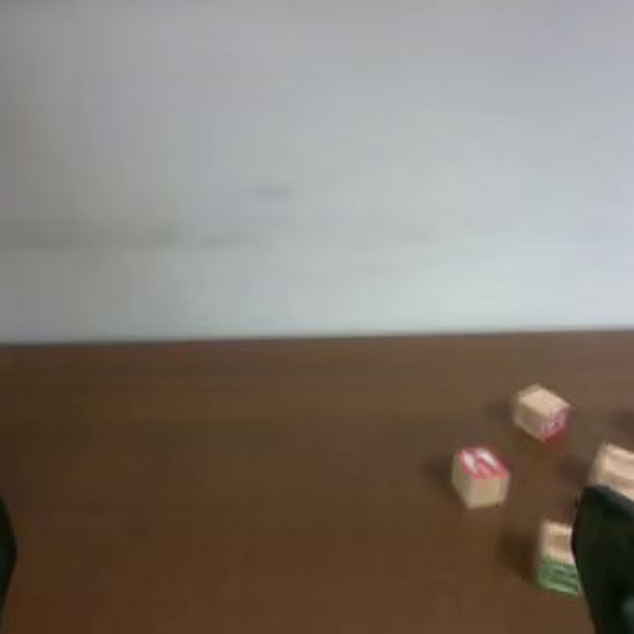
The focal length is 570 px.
(1) My fingers vs the pale block @ x=481, y=476: how far apart, left to right?
Solution: 5.5 inches right
(2) How far forward is the pale block @ x=481, y=476, measured from the fingertips along where the gripper points?
Solution: 10.4 inches
